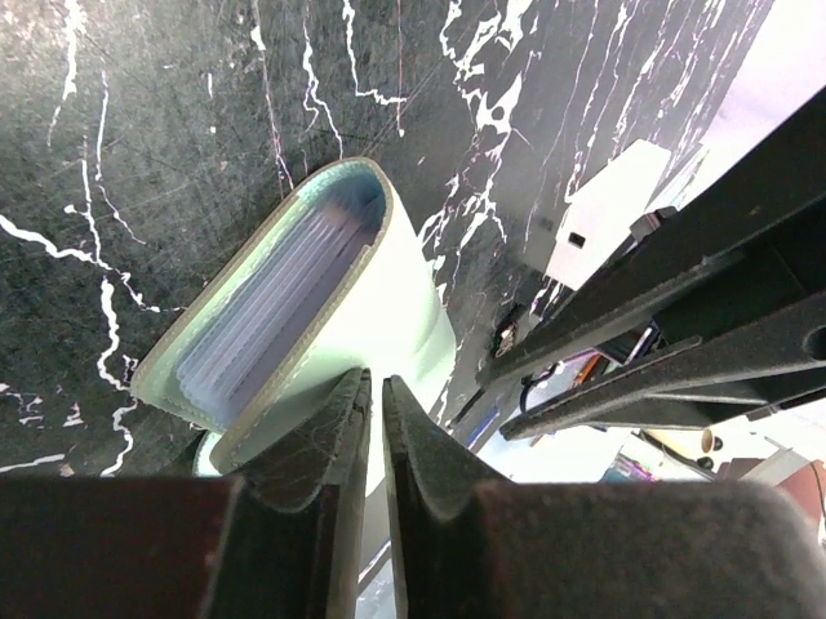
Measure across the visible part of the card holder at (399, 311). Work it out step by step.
True size ≈ 7.4 cm
Edge pixels: (137, 369), (430, 268)
Apparent size = √((430 − 137)² + (369 − 268)²) = 310 px
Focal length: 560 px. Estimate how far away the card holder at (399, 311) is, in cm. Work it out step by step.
Depth = focal length × true size / apparent size = 560 × 7.4 / 310 = 13.4 cm
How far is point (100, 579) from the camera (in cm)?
3.0
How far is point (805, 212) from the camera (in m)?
0.13
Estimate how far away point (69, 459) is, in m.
0.12
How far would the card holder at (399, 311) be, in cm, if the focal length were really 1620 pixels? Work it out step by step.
Depth = focal length × true size / apparent size = 1620 × 7.4 / 310 = 38.7 cm
